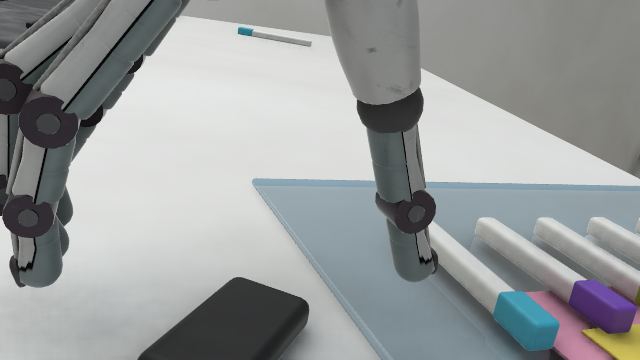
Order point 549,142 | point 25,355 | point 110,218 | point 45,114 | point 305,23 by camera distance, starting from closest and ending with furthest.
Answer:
point 45,114, point 25,355, point 110,218, point 549,142, point 305,23

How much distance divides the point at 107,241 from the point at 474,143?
0.396 m

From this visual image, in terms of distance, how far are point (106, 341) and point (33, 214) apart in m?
0.059

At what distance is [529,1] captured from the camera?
85.71 inches

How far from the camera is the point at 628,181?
1.800 feet

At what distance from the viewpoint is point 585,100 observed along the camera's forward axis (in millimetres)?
2379

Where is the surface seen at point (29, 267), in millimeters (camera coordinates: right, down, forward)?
(-91, 27, 192)

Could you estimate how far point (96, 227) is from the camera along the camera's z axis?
298mm

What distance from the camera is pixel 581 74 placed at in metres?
2.333

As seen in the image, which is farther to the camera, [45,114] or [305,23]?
[305,23]

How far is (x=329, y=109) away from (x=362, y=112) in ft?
1.394

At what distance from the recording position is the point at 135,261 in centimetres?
27.3

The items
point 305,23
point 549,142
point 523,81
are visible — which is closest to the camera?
point 549,142

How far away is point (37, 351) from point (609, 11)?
2.459 m

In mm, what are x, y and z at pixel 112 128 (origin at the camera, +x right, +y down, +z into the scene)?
(-152, -38, 450)

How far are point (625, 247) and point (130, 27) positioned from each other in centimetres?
31.0

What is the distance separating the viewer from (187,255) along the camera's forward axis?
286 millimetres

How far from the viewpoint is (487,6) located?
2.147 m

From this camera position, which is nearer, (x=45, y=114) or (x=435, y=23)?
(x=45, y=114)

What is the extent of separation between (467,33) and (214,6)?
883mm

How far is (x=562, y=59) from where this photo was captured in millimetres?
2291

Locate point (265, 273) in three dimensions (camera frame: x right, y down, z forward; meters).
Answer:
(-0.025, 0.043, 0.282)

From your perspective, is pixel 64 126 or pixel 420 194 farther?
pixel 420 194
